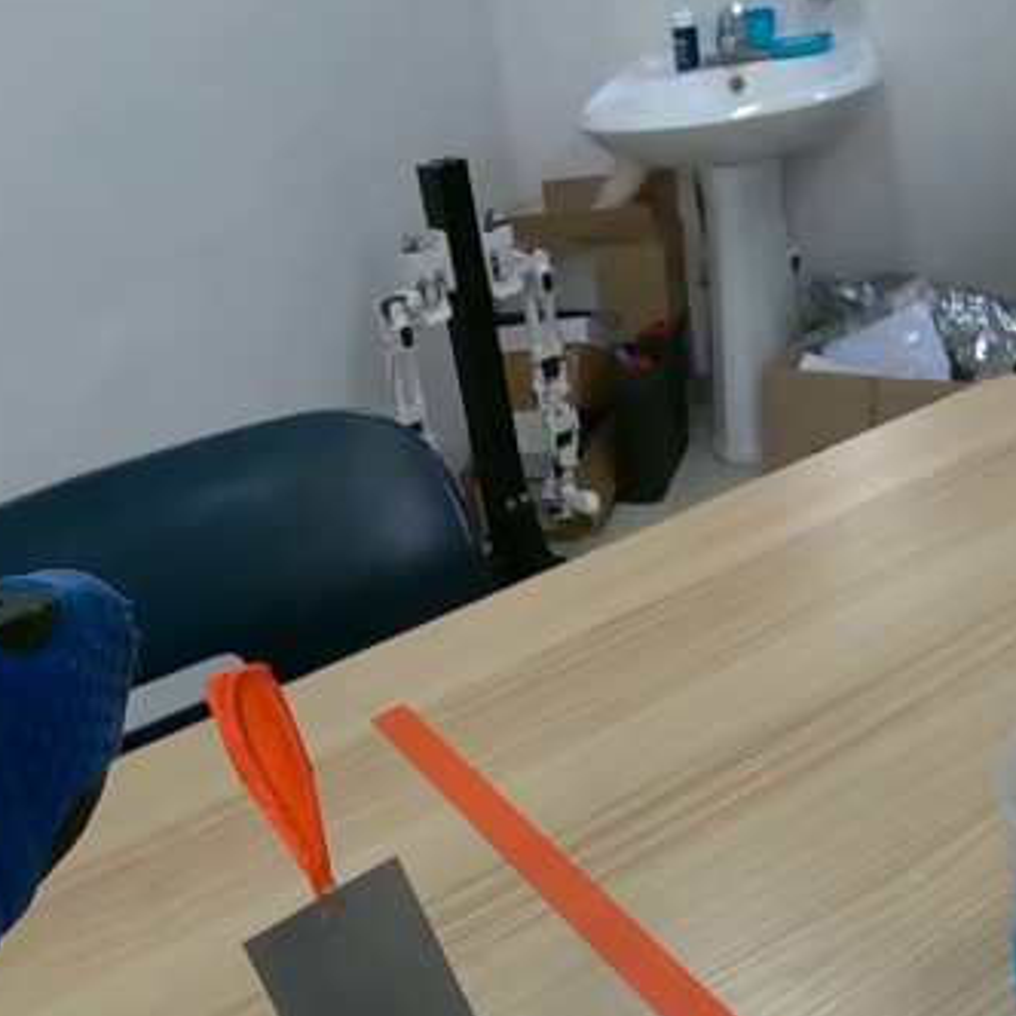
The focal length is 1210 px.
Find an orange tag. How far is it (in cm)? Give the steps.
Position in the image: (252, 708)
Opposite edges: (233, 672), (327, 892)
Size in pixels = sqrt((327 - 233)**2 + (892 - 672)**2) = 239 px
Actual size ~ 5.6 cm
Depth = focal length * actual size / size in pixels = 1210 * 5.6 / 239 = 28.4 cm
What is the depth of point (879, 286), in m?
2.432
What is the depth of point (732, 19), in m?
2.366
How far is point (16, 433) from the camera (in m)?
1.281
